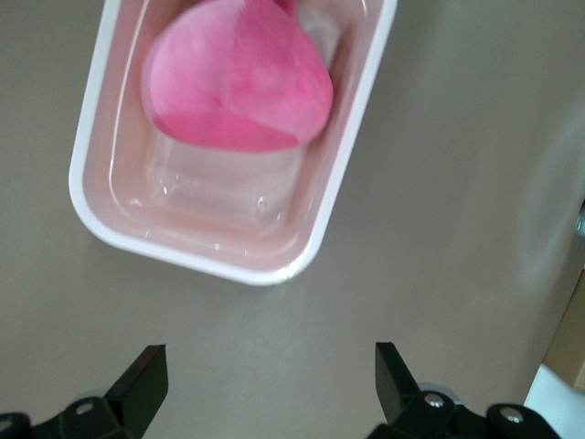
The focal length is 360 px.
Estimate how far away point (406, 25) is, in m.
0.438
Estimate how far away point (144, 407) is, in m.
0.127
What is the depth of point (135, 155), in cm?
39.2
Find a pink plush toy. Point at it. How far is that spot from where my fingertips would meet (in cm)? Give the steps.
Where the fingertips would meet: at (271, 349), depth ≈ 16.4 cm
Pink plush toy: at (236, 78), depth ≈ 32.6 cm
Ahead = object depth - fingertip depth = 32.6 - 16.4 = 16.2 cm
Right of the fingertips ≈ -4.3 cm
Down from the fingertips ≈ -19.2 cm
Total distance = √(ahead² + right² + down²) = √(16.2² + (-4.3)² + (-19.2)²) = 25.5 cm
